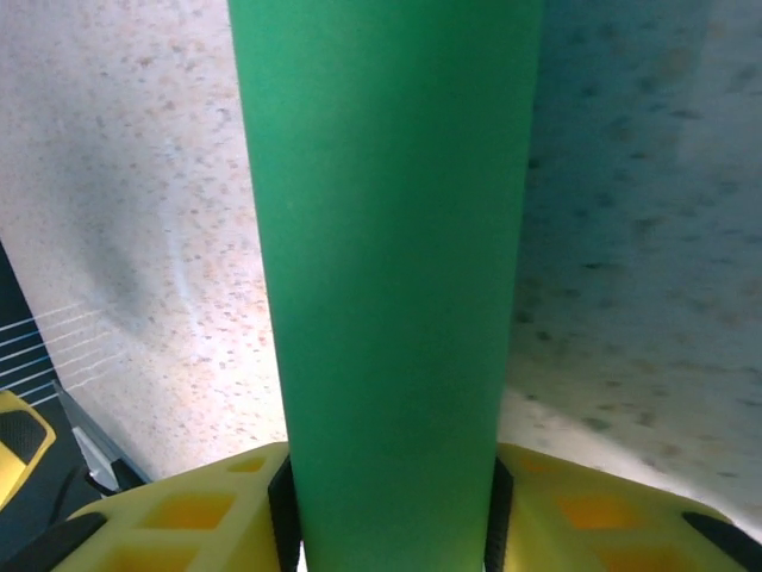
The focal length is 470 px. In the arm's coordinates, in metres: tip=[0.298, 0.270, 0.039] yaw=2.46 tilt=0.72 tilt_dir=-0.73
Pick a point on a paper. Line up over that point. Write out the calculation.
Paper: pixel (393, 238)
Going straight down, the gripper lands at: (389, 464)
Offset right in the image ≈ 0.012 m
Offset up in the image ≈ 0.053 m
Image right, in the arm's axes = (cos(yaw), sin(yaw)) = (cos(2.46), sin(2.46)) = (-0.777, 0.630)
Image up, in the arm's axes = (-sin(yaw), cos(yaw)) = (-0.630, -0.777)
Move = offset right * image right + offset up * image up = 0.012 * (-0.777, 0.630) + 0.053 * (-0.630, -0.777) = (-0.043, -0.034) m
Goal = tip + move = (0.298, 0.270) + (-0.043, -0.034) = (0.255, 0.236) m
Length of the move = sqrt((-0.043)^2 + (-0.034)^2) = 0.055 m
Lined up already (within 0.02 m)? 0.055 >= 0.02, so no
